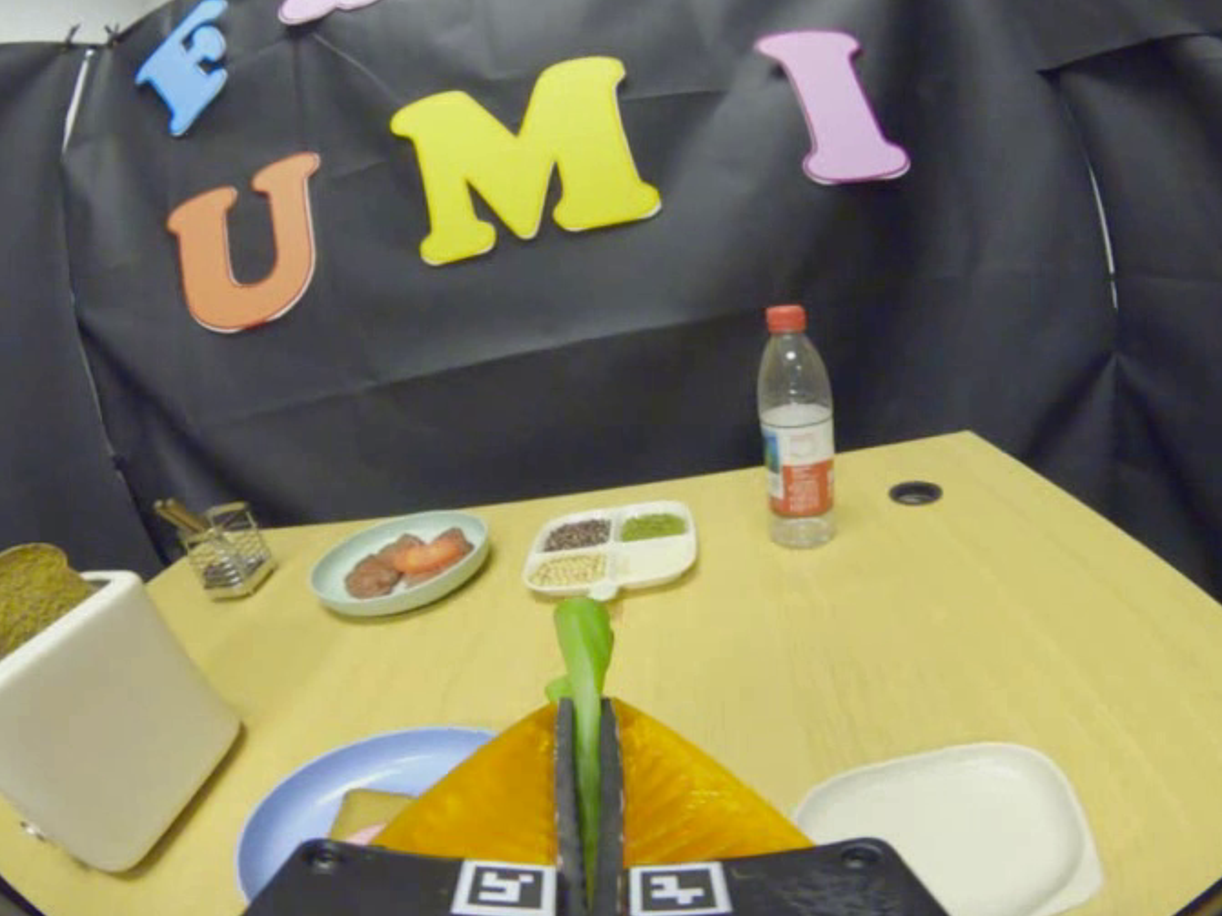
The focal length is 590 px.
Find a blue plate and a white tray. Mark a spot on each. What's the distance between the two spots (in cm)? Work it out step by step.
Blue plate: at (403, 760), depth ≈ 29.1 cm
White tray: at (645, 563), depth ≈ 50.7 cm
Difference across the image ≈ 18.6 cm
Depth difference = 50.7 − 29.1 = 21.6 cm
Distance = √(difference across the image² + depth difference²) = √(18.6² + 21.6²) = 28.5 cm
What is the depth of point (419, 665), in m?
0.43
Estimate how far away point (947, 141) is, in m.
0.65
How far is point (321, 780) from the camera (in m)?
0.27
